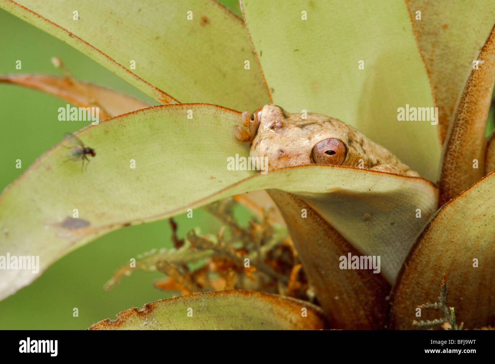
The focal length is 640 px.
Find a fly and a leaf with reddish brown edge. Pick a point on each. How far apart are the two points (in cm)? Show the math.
Fly: pixel (78, 149), depth ≈ 9.2 cm
Leaf with reddish brown edge: pixel (219, 312), depth ≈ 10.8 cm
Gap across the image ≈ 3.3 cm
Depth gap = 10.8 − 9.2 = 1.6 cm
Straight-line distance = √(gap across the image² + depth gap²) = √(3.3² + 1.6²) = 3.7 cm
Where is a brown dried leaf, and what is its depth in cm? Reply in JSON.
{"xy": [326, 273], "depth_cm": 11.7}
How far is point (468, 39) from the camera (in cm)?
12.0
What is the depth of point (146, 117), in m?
0.093
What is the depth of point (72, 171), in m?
0.092
